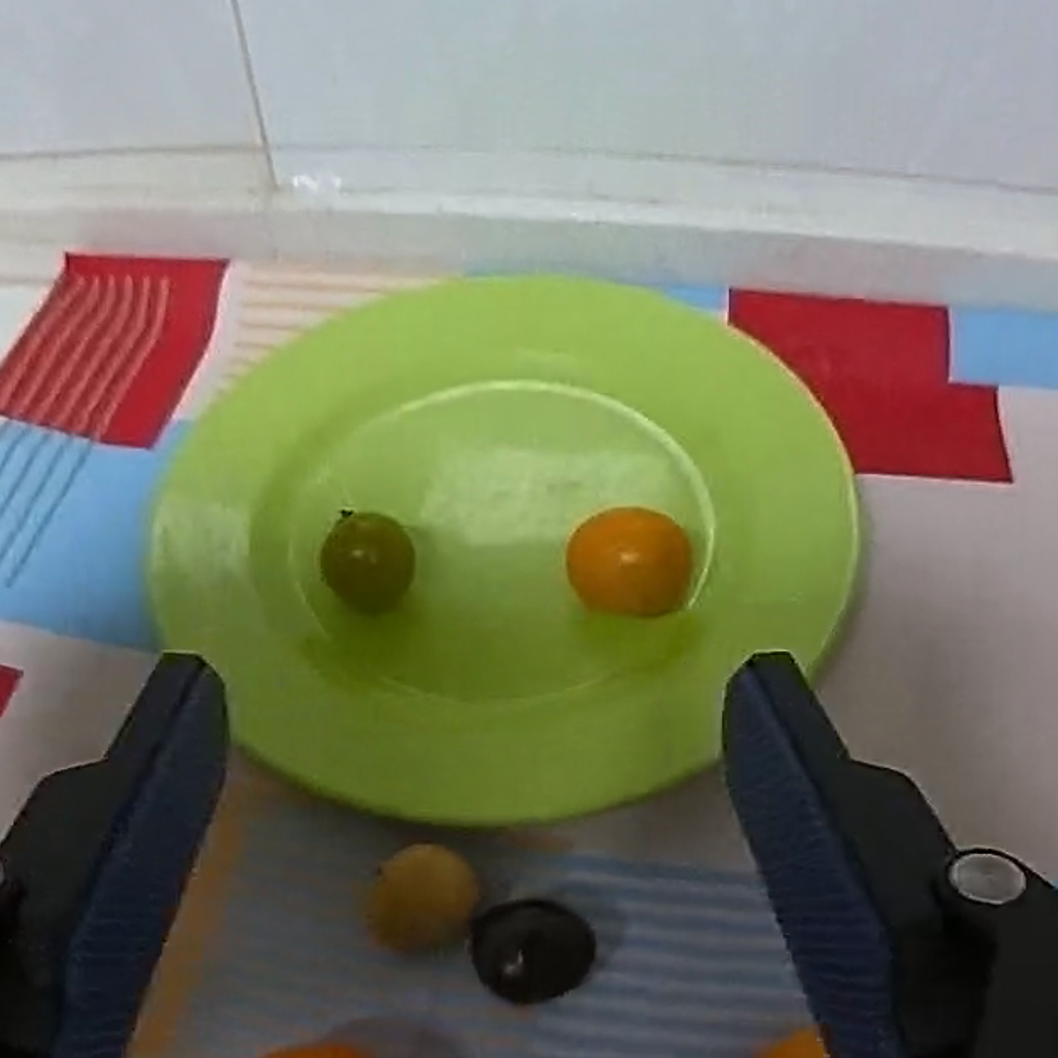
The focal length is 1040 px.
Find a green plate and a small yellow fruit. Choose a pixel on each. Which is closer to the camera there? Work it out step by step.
Green plate: at (481, 409), depth: about 36.0 cm
Small yellow fruit: at (426, 896), depth: about 21.7 cm
Comparison: 21.7 < 36.0
Closer to the camera: small yellow fruit
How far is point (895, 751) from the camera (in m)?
0.25
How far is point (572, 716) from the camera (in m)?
0.26
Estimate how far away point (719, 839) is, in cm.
24.1
